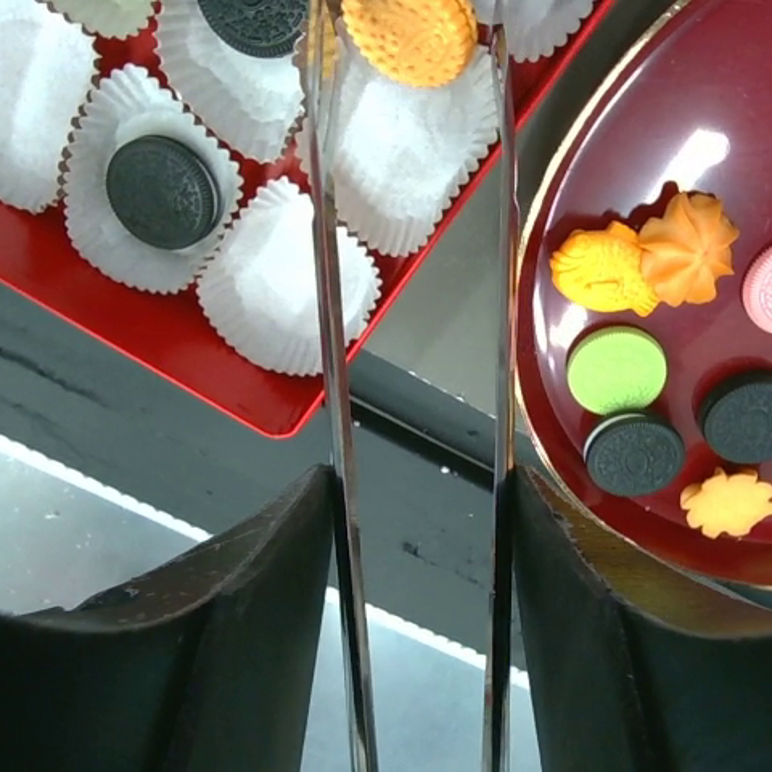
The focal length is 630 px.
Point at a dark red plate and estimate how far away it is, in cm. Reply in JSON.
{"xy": [679, 97], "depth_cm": 23.4}
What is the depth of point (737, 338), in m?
0.281
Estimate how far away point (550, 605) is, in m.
0.101
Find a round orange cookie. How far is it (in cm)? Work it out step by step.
Pixel: (409, 36)
Endpoints: (354, 44), (476, 44)
Span in pixels = 476 - 354 = 122 px
Physical span ~ 4.3 cm
Distance = focal length * physical span / span in pixels = 630 * 4.3 / 122 = 22.2 cm
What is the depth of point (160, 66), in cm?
22.2
